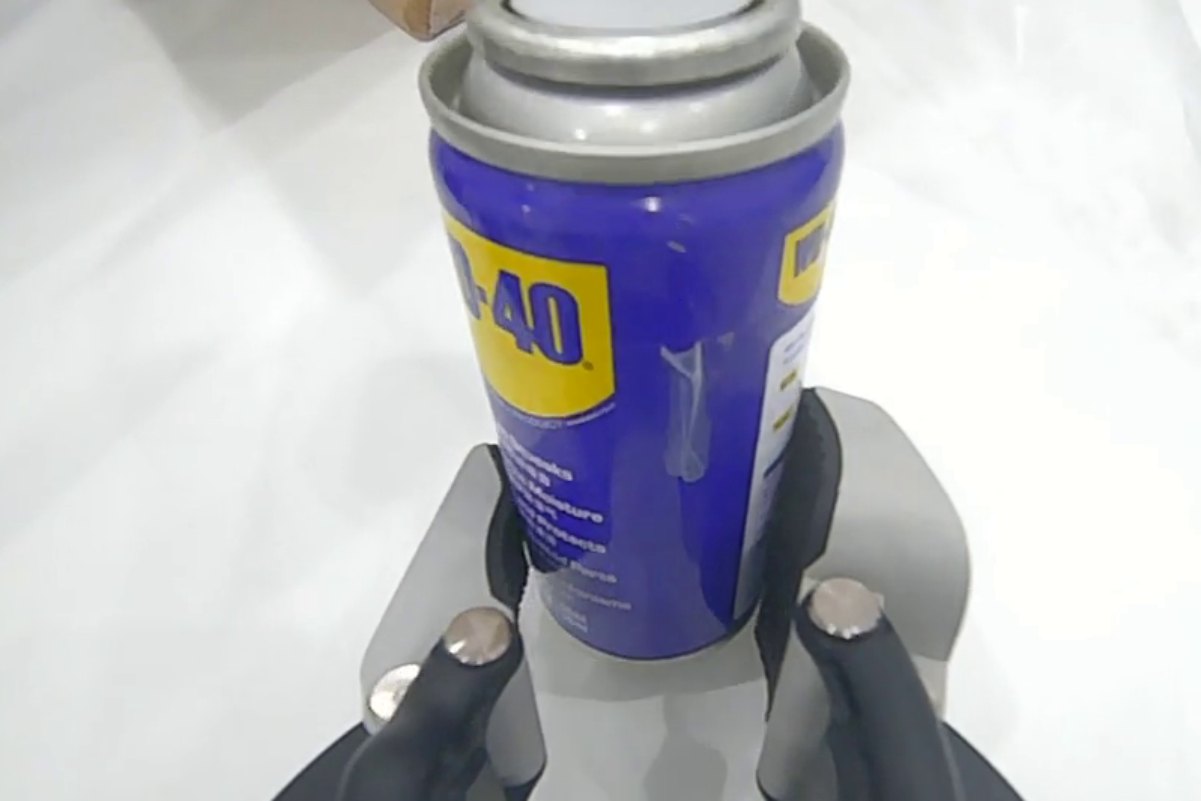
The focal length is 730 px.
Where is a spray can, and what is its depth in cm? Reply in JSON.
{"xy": [638, 98], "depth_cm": 6.4}
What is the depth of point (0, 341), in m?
0.207
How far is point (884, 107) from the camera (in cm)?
19.8
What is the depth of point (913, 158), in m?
0.189
